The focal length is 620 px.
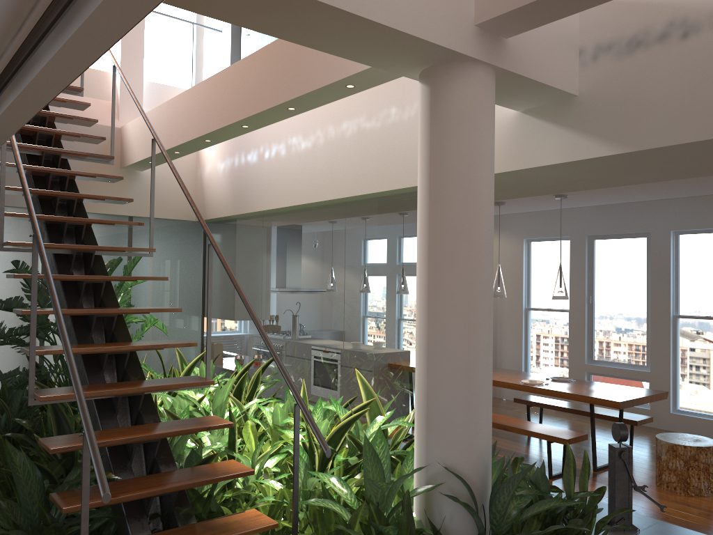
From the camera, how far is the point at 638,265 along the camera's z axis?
7609 millimetres

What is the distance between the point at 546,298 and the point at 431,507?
6596 millimetres

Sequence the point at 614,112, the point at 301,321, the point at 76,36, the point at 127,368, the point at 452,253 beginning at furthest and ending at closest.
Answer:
the point at 301,321
the point at 127,368
the point at 614,112
the point at 452,253
the point at 76,36

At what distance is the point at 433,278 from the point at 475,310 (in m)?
0.21

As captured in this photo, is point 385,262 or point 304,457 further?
point 385,262

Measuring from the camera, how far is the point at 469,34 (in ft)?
8.08

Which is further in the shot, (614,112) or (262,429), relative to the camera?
(262,429)

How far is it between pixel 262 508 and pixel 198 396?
4.62 feet

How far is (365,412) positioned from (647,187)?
349 centimetres

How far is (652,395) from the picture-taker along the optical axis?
551cm

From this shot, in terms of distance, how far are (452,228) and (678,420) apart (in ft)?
19.7

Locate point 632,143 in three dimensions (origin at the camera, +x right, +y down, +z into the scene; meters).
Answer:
(1.23, -0.55, 2.75)

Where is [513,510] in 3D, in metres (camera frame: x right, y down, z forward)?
(0.66, 1.02, 2.59)

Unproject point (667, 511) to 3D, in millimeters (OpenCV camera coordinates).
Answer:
(2312, 1815, 4593)

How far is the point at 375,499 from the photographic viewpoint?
8.31 feet

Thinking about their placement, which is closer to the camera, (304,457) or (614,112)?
(614,112)

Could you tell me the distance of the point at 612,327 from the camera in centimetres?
785

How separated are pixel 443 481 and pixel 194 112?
326 centimetres

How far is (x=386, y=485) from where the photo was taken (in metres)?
2.24

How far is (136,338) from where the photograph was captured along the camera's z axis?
4687mm

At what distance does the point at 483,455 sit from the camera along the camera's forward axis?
99.2 inches

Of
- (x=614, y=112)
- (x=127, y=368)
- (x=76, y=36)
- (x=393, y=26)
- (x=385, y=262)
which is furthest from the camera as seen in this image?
(x=385, y=262)

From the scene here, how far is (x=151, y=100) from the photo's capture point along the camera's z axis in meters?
6.21
